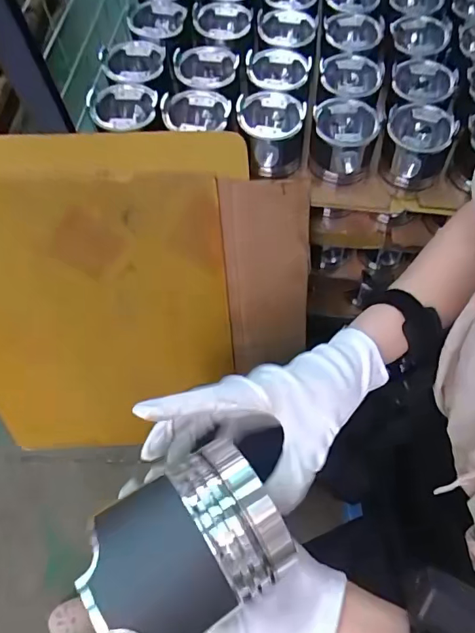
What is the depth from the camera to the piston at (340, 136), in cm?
71.5
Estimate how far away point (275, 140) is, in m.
0.672
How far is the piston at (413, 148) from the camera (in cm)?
71.1
